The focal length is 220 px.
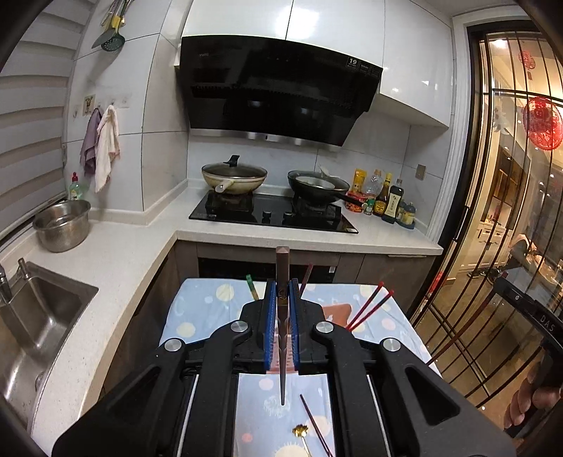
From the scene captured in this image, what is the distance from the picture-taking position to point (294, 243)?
822 mm

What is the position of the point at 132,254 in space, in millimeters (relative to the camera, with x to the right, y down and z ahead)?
(-465, 81, 552)

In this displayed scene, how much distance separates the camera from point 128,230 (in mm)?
666

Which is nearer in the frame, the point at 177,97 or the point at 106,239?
the point at 106,239

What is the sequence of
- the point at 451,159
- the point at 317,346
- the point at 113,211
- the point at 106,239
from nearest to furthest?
the point at 317,346 < the point at 106,239 < the point at 113,211 < the point at 451,159

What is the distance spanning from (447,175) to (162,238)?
4.540 feet

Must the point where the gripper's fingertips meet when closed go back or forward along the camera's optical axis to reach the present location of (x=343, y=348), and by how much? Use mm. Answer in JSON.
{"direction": "back", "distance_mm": 67}

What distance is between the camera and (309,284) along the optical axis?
2.057 feet

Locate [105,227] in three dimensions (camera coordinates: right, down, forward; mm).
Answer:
(-706, -4, 649)

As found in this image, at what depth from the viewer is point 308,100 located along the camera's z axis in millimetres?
933

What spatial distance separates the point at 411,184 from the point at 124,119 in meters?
1.605

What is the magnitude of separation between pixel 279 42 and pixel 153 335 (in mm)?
1162

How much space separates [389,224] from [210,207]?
3.232 feet

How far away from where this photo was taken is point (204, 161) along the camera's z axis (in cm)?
120.6

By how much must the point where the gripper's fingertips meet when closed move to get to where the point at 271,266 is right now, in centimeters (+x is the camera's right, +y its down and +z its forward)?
(-4.3, 12.0, 74.2)

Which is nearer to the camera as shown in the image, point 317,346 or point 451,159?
point 317,346

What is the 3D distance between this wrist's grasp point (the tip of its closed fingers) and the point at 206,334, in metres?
0.407

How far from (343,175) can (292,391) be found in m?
1.258

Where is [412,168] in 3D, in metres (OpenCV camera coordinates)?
(0.880, -0.404, 1.236)

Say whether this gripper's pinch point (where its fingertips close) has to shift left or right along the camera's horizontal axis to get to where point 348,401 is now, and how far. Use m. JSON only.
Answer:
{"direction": "right", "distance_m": 0.018}

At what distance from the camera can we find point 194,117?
990 mm

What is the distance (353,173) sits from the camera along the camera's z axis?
134.0cm

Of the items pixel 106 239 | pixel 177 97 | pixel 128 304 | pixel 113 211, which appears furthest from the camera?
pixel 177 97

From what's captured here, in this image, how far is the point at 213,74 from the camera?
721 mm

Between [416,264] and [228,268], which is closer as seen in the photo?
[228,268]

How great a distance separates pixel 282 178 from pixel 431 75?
1.113 meters

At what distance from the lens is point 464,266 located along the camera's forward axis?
6.605 ft
